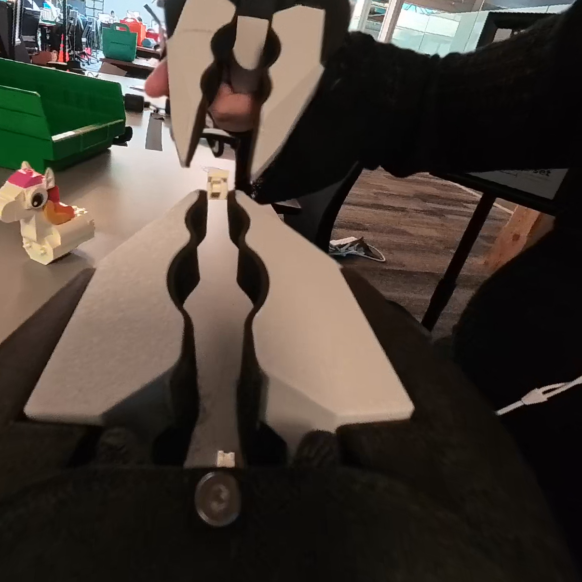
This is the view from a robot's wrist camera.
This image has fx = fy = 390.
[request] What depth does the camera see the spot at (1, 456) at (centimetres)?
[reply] 5.5 cm
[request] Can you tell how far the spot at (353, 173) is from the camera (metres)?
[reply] 0.819 m
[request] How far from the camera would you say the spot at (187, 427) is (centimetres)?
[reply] 21.2 cm
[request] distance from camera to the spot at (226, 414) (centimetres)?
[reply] 22.8 cm
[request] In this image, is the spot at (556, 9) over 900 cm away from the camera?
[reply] No
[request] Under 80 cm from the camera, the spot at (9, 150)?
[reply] Yes
